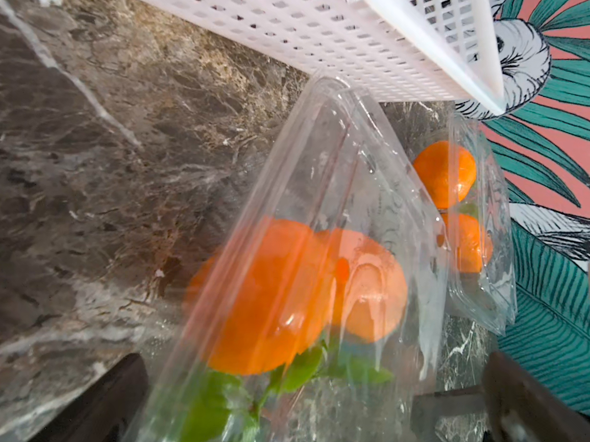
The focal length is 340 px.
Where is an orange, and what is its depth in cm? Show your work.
Position in the image: (431, 162)
Endpoints: (433, 144), (464, 198)
Apparent span = sqrt((464 - 433)^2 + (198 - 144)^2) = 62 px
Real span: about 5.7 cm
Distance = focal length * real span / apparent span = 340 * 5.7 / 62 = 31.3 cm
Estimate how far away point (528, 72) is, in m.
0.558
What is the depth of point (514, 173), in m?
0.573
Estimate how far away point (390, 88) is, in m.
0.253
